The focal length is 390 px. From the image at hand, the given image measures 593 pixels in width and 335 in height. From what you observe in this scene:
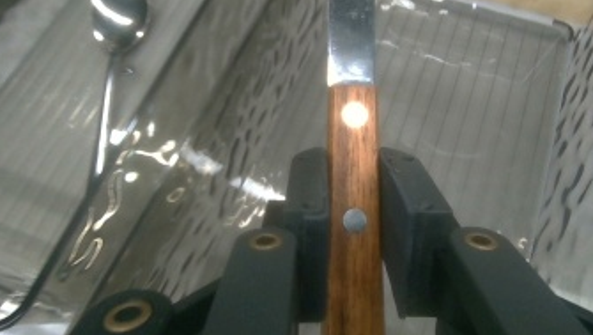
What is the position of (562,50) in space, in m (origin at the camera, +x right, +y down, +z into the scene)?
(0.166, -0.073, 0.228)

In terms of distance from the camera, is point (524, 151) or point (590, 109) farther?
point (524, 151)

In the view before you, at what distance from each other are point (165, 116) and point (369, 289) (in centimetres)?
11.4

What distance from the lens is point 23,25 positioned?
0.255 m

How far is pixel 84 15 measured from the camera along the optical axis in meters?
0.268

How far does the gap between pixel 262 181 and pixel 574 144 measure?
15.7 cm

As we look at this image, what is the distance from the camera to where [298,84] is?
0.227 metres

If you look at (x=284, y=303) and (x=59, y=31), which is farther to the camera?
(x=59, y=31)

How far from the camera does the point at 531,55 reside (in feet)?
0.748

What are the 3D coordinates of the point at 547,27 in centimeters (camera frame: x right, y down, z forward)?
(16.1, -8.9, 23.2)

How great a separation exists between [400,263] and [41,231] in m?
0.209

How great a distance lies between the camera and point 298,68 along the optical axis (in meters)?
0.223

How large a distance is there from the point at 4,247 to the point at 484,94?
0.916 ft

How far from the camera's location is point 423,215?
7.2 centimetres

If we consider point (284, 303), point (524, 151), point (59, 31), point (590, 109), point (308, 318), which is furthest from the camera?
point (59, 31)

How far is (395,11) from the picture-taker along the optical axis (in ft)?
0.810

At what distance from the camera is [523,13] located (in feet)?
0.773

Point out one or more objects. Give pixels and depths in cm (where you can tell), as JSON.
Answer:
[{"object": "spoon", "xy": [110, 73], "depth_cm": 24.8}, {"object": "knife", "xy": [351, 91]}]
